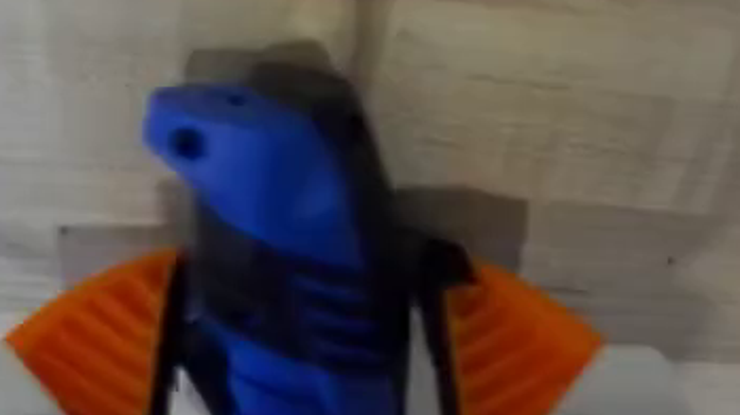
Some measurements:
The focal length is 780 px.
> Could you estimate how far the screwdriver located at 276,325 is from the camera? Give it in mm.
About 175 mm.
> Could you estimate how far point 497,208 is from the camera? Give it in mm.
About 197 mm.
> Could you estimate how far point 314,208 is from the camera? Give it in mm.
About 170 mm.
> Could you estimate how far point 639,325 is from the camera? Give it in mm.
About 220 mm.
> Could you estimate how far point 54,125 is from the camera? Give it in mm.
About 173 mm.
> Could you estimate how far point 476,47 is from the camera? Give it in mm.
About 177 mm.
